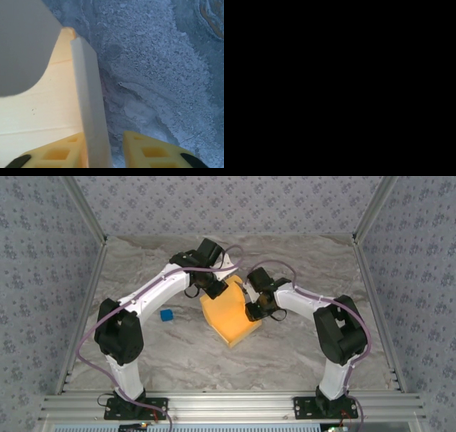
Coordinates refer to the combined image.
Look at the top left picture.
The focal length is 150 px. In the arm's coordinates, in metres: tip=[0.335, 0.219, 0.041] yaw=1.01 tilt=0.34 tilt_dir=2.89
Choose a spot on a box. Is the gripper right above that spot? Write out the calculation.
Box: pixel (28, 112)
Spot straight below the gripper: (105, 138)
Offset right in the image ≈ -0.065 m
Offset up in the image ≈ 0.009 m
Image right, in the arm's axes = (cos(yaw), sin(yaw)) = (cos(1.01), sin(1.01)) = (0.532, 0.847)
Image up, in the arm's axes = (-sin(yaw), cos(yaw)) = (-0.847, 0.532)
Move = offset right * image right + offset up * image up = -0.065 * (0.532, 0.847) + 0.009 * (-0.847, 0.532) = (-0.042, -0.050) m
Target = tip + move = (0.335, 0.219) + (-0.042, -0.050) = (0.293, 0.169) m
Distance to move = sqrt((-0.042)^2 + (-0.050)^2) = 0.065 m
Lined up (within 0.02 m)? 0.065 >= 0.02, so no
